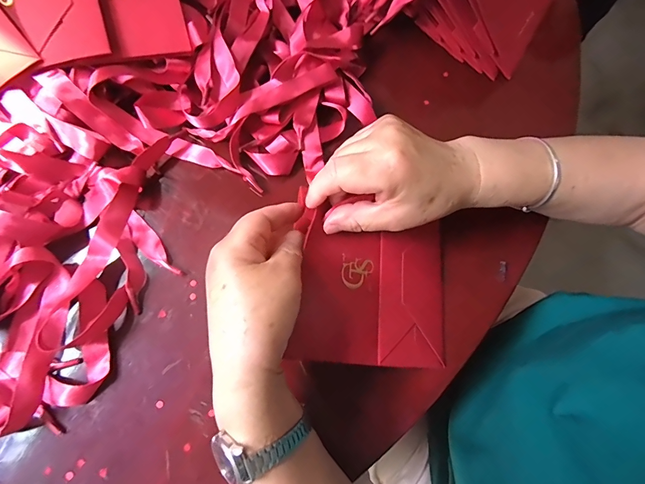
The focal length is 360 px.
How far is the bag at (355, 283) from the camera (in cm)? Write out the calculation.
Endpoints: (285, 352), (444, 352)
Physical span ≈ 12.9 cm
Span in pixels = 444 - 285 = 159 px
Depth = focal length · physical span / span in pixels = 360 · 12.9 / 159 = 29.2 cm
